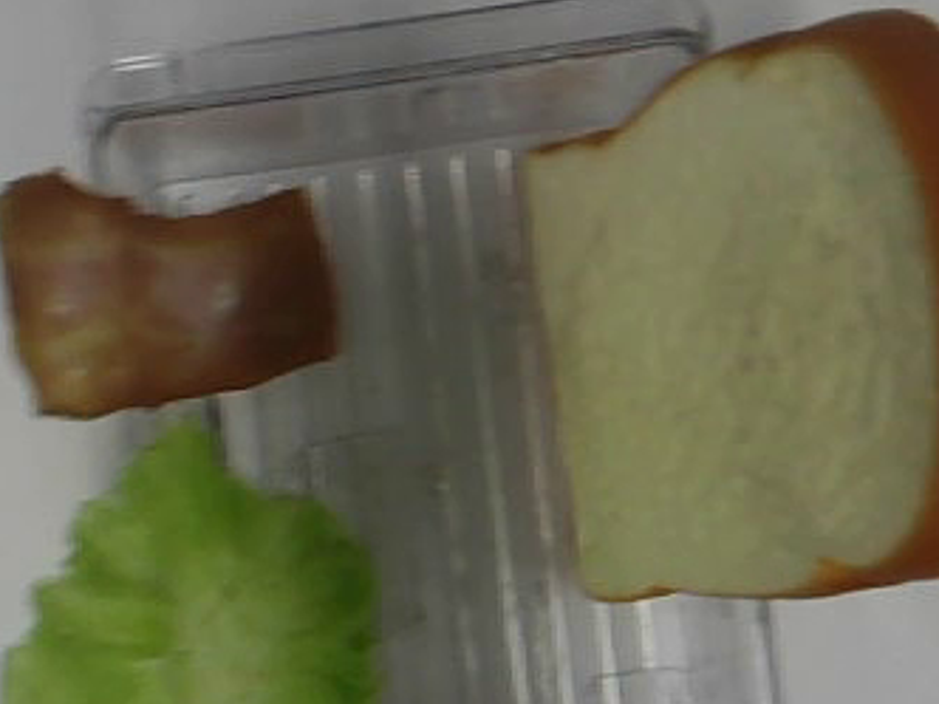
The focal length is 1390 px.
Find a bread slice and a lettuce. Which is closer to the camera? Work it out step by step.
Bread slice: at (787, 275), depth ≈ 23.9 cm
Lettuce: at (190, 679), depth ≈ 29.5 cm
Compare the depths: 23.9 < 29.5
Closer to the camera: bread slice
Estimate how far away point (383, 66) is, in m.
0.34
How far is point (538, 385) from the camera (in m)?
0.34
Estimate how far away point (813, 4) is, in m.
0.35
